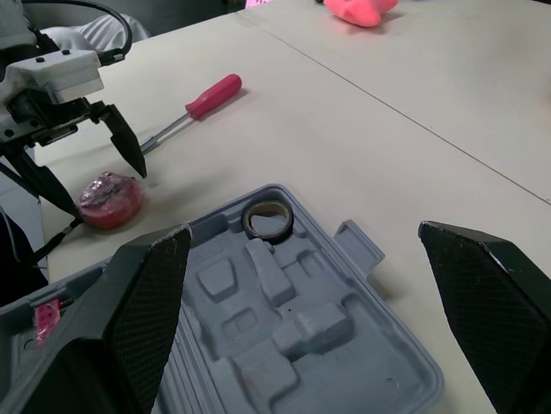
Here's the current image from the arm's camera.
1. Depth estimate for the spot at pixel (290, 37), please. Report lengths in inches. Answer in JSON.
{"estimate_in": 22.2}
2. What is the Euclidean distance between the spot at pixel (480, 270) and the spot at pixel (218, 226) (inches)? Answer in JSON.
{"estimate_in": 9.3}
3. Tell me the distance from the viewpoint to the spot at pixel (218, 226). Report lengths in inches. Answer in JSON.
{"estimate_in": 11.4}
4. How do the spot at pixel (480, 270) and the spot at pixel (80, 92) compare, which is closer to the camera? Answer in JSON.
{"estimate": "spot at pixel (480, 270)"}
5. Verify: the spot at pixel (32, 135) has smaller depth from the camera than the spot at pixel (391, 127). Answer in JSON.
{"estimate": true}
6. camera to the spot at pixel (363, 34) distance pls
Report lengths in inches. Answer in JSON.
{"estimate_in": 21.3}
